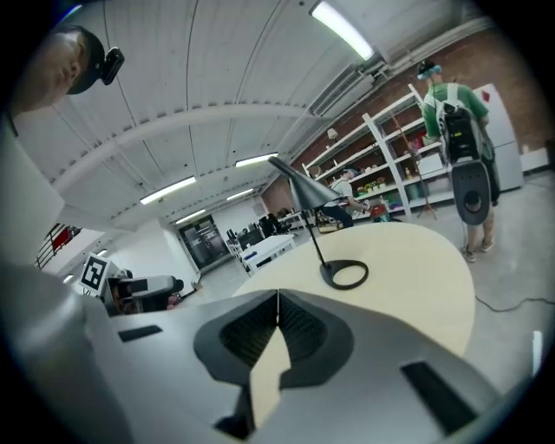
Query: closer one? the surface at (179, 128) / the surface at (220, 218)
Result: surface at (179, 128)
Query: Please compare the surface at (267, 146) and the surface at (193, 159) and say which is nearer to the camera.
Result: surface at (193, 159)
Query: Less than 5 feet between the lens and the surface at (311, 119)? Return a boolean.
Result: False
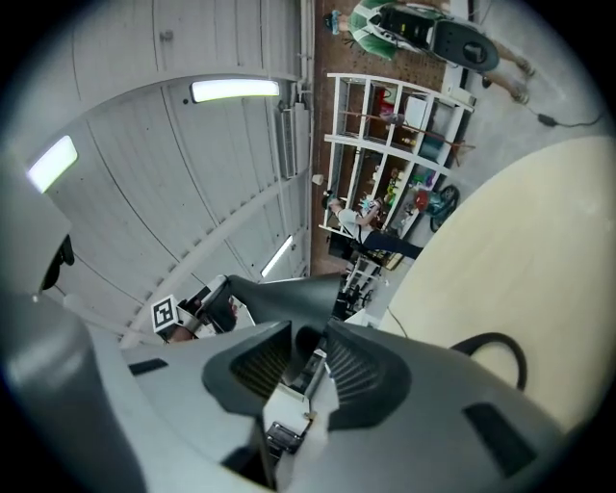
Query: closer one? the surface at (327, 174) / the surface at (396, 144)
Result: surface at (396, 144)
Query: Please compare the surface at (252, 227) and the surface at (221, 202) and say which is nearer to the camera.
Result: surface at (221, 202)
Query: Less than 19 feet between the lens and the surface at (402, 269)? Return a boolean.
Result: True
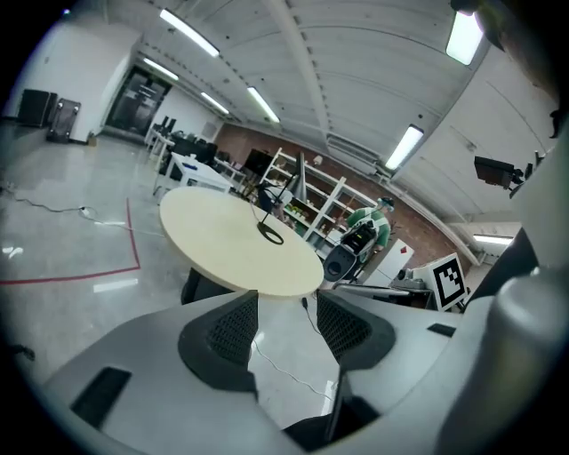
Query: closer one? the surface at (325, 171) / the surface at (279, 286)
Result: surface at (279, 286)
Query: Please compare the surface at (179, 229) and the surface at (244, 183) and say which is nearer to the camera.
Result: surface at (179, 229)
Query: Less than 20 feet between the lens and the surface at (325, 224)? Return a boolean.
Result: True
